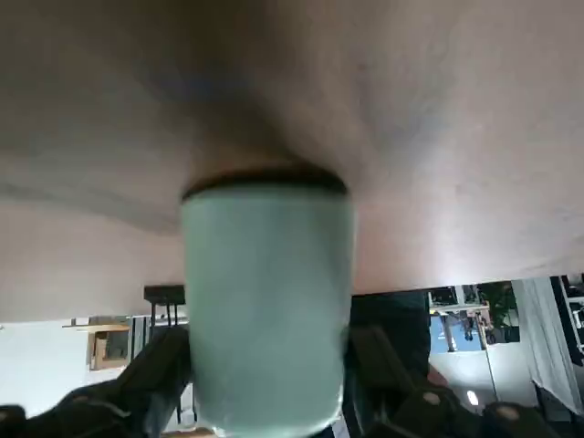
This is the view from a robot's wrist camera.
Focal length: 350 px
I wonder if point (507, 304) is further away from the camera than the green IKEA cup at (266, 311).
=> Yes.
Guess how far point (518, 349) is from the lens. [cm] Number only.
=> 515.2
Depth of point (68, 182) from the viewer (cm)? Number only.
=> 11.9
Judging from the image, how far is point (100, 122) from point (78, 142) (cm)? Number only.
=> 1.4
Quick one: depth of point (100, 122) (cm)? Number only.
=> 8.7
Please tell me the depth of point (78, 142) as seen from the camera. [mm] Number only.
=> 95
